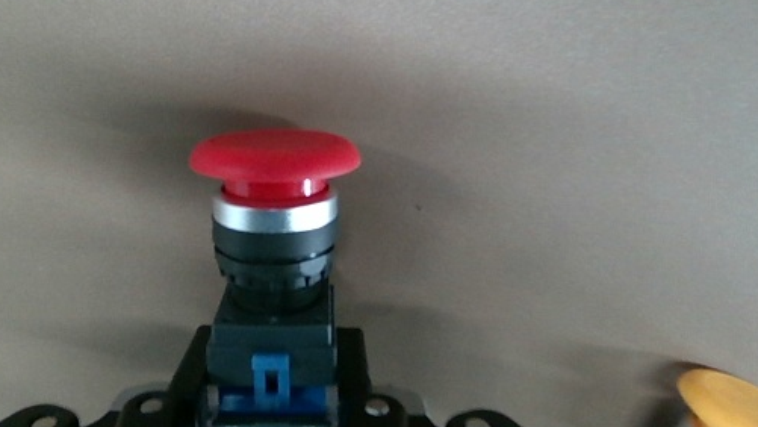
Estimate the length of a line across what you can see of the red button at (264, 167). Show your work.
Physical size ≈ 3.7 cm
Edge pixels: (191, 167), (356, 167)
Size in the image = 356 - 191 = 165 px
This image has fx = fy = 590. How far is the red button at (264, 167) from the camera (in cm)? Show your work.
Distance = focal length · physical size / size in the image = 590 · 3.7 / 165 = 13.2 cm
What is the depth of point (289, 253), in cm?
12.7
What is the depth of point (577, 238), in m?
0.16
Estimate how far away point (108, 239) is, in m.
0.16
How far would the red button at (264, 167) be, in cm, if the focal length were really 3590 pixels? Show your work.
Distance = focal length · physical size / size in the image = 3590 · 3.7 / 165 = 80.5 cm
